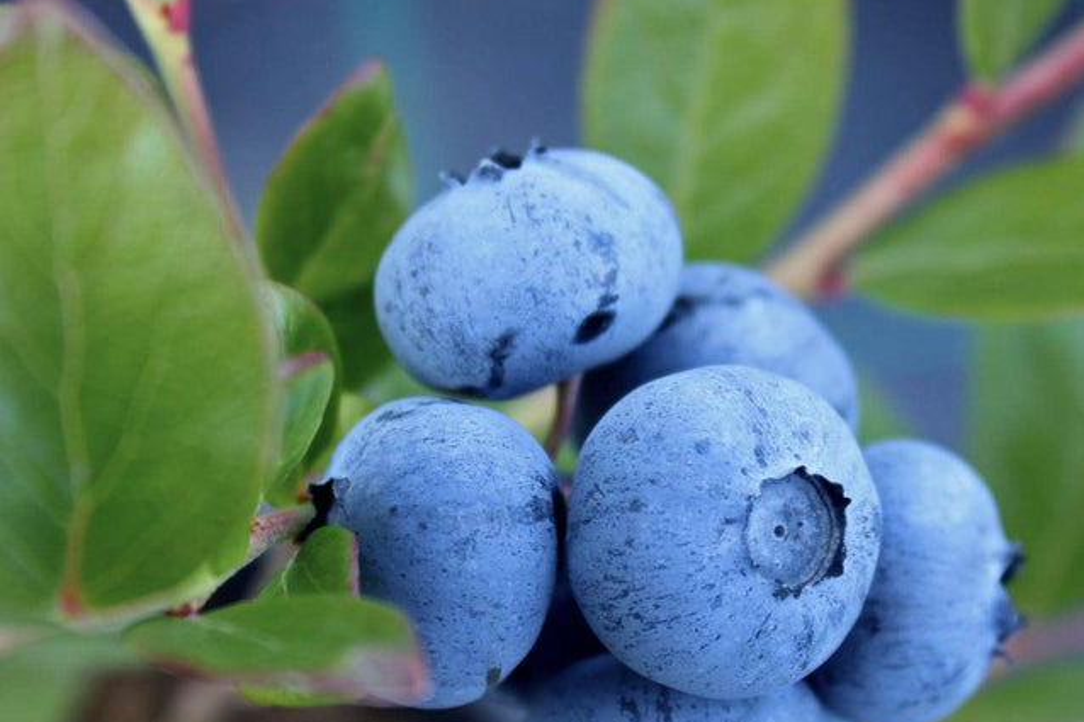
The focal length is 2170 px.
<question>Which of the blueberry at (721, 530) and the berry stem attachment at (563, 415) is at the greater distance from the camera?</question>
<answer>The berry stem attachment</answer>
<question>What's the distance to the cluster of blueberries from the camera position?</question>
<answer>~0.09 m</answer>
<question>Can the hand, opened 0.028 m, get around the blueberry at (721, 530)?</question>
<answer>Yes</answer>
